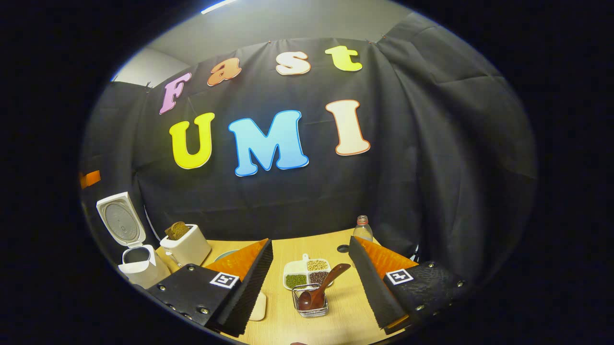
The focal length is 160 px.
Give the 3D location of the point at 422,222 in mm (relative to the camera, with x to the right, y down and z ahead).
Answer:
(601, 282, 611)

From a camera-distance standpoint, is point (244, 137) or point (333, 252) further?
point (244, 137)

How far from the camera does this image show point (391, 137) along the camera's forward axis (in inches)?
26.44

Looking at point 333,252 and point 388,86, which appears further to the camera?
point 388,86

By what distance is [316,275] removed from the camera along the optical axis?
1.268ft

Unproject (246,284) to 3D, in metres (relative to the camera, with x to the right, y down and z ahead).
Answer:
(-0.037, 0.074, 0.063)

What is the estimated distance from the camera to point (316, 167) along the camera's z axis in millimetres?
705

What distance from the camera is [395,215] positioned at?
0.69 meters

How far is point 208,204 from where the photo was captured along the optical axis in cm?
67.3

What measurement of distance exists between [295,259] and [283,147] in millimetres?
542

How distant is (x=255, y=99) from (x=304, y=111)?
25.8cm

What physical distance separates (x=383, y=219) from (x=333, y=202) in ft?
1.00

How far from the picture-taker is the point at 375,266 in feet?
0.27

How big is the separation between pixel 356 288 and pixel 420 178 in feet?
2.06

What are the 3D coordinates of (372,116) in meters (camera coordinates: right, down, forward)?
(0.327, -0.339, 0.692)

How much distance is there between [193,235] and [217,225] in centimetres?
23.7

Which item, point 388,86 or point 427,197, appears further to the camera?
point 388,86

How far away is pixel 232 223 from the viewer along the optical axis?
0.70m

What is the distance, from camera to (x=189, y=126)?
0.61m

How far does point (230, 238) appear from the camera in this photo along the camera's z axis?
0.70m

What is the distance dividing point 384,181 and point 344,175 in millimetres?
218
